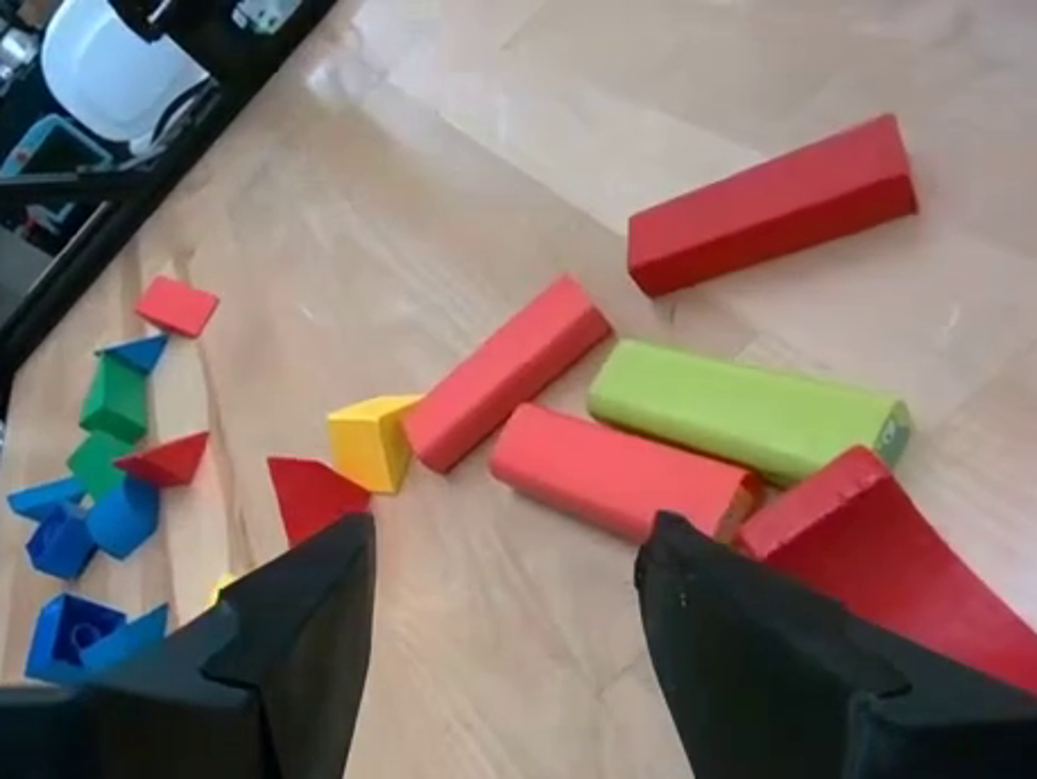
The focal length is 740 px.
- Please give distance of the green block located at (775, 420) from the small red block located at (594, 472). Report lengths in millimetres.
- Around 47 mm
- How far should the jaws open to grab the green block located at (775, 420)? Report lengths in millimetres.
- Around 24 mm
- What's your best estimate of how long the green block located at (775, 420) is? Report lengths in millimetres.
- Around 78 mm
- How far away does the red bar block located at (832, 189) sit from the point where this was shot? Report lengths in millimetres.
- Around 192 mm
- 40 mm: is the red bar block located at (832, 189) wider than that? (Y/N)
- N
